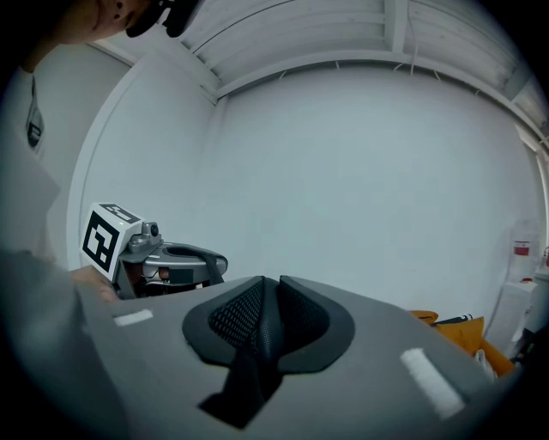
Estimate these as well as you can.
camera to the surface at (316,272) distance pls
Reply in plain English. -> 73.1 cm, roughly.
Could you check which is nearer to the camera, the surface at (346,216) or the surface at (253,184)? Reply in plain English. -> The surface at (346,216) is closer to the camera.
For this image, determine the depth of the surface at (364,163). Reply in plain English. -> Its depth is about 66.8 cm.
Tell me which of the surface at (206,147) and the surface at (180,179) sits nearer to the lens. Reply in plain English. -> That would be the surface at (180,179).
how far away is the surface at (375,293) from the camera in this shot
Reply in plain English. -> Looks like 57.4 cm.
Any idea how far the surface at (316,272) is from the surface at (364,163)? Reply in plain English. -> Approximately 72.6 cm.
